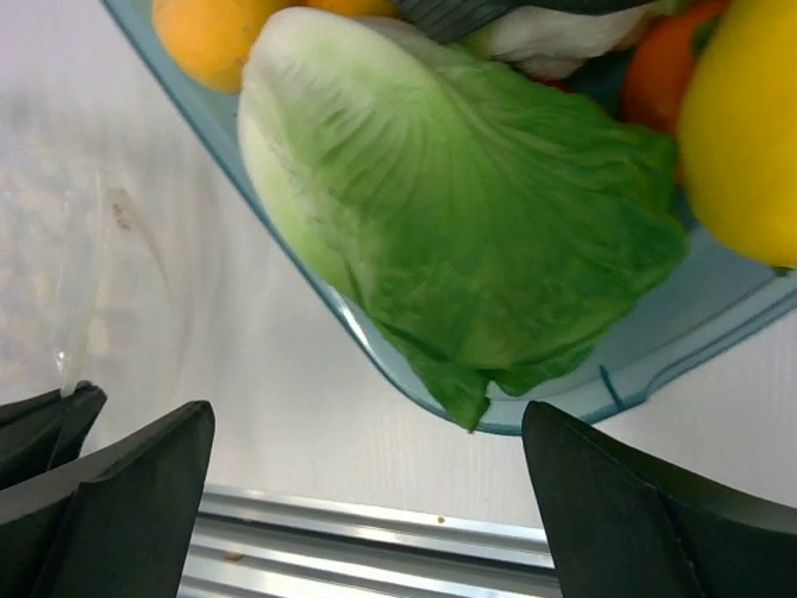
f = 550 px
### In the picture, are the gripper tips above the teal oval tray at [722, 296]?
No.

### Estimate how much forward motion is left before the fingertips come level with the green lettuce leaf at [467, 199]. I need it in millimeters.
55 mm from the fingertips.

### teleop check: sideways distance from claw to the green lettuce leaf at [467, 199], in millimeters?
30 mm right, roughly.

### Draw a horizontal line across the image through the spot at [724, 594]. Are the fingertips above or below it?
In the image, the fingertips are above the spot at [724, 594].

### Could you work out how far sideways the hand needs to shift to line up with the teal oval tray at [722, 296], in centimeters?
I'd say 12.9 cm right.

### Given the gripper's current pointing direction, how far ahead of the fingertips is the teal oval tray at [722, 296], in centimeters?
Around 5.7 cm to go.

